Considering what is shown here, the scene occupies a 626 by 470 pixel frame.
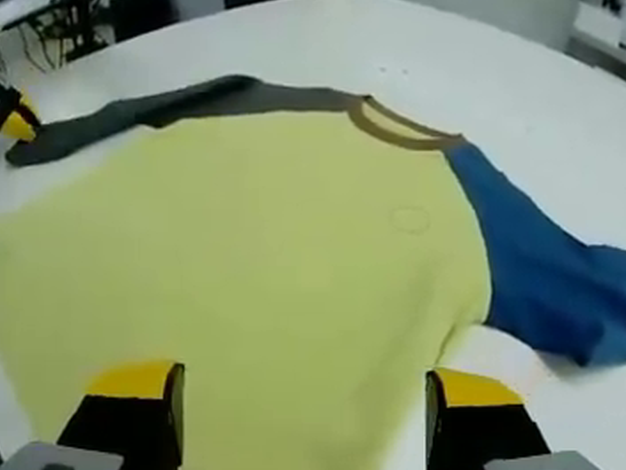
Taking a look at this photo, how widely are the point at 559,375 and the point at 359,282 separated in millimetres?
155

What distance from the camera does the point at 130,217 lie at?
0.922 ft

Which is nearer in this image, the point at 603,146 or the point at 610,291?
the point at 610,291

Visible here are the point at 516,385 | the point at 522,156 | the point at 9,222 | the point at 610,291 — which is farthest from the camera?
the point at 522,156

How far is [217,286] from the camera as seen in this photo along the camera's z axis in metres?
0.24

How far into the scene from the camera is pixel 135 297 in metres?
0.23

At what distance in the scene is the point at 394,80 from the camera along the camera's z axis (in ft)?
1.57

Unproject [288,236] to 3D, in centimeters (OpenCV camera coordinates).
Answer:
(-1.8, 0.1, 27.3)

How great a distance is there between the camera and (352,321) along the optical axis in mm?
229

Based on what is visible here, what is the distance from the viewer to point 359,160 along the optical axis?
33.8 centimetres

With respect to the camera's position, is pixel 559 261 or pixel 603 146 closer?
pixel 559 261

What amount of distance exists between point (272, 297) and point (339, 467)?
0.12 metres

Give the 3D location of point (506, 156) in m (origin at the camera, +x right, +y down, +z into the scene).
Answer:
(0.212, -0.081, 0.366)

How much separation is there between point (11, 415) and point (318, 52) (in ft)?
1.96

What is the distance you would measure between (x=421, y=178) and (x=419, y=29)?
553 millimetres

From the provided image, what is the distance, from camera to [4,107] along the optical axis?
0.31 meters

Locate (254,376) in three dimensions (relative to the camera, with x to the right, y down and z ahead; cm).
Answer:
(-3.2, 8.1, 20.1)

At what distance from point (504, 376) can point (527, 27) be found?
2.63m

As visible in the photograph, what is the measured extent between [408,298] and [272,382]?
10.3 cm

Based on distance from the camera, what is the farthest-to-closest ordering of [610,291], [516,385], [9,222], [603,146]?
[603,146] > [9,222] > [610,291] > [516,385]

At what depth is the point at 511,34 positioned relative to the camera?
0.79 metres

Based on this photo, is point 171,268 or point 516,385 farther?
point 171,268

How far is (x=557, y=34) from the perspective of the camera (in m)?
1.82
